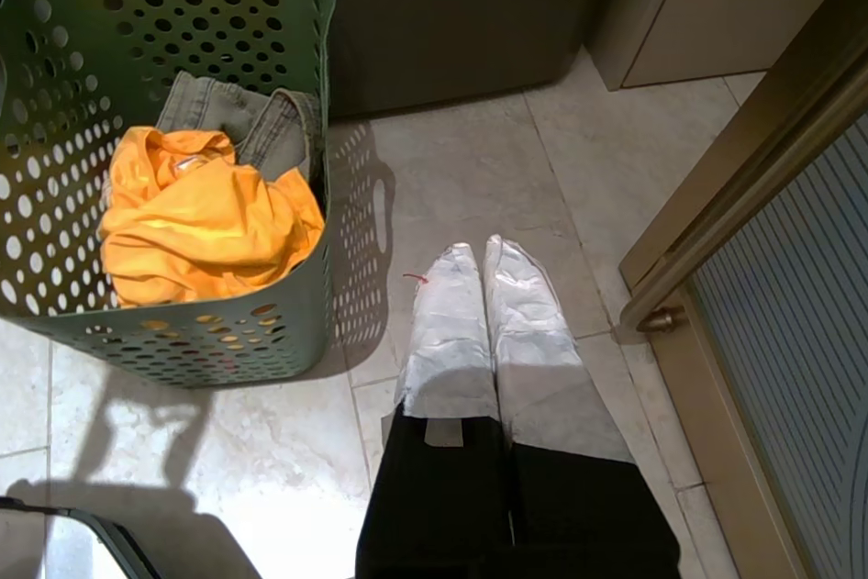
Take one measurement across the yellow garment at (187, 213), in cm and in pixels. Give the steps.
True size ≈ 20.2 cm
Edges: (102, 217), (319, 209)
Size in the image = √((319 - 102)² + (217 - 209)²) = 217 px
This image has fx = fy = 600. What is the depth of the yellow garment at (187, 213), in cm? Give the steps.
Depth = focal length × true size / size in the image = 600 × 20.2 / 217 = 55.9 cm
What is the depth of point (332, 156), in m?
0.82
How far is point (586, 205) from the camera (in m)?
0.81
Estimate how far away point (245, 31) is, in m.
0.64
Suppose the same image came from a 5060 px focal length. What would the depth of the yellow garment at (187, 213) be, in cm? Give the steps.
Depth = focal length × true size / size in the image = 5060 × 20.2 / 217 = 471.0 cm
